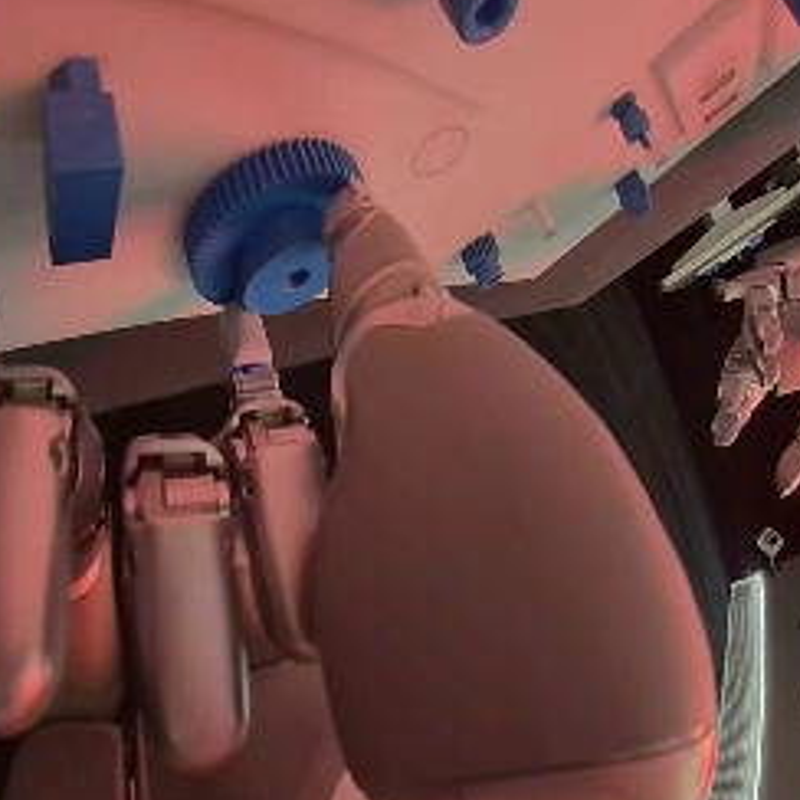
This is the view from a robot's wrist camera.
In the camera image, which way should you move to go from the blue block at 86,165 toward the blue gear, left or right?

Right

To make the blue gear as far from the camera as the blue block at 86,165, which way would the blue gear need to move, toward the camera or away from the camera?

Toward the camera

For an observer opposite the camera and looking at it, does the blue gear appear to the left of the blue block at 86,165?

Yes

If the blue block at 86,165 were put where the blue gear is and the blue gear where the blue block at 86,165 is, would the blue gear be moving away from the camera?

No

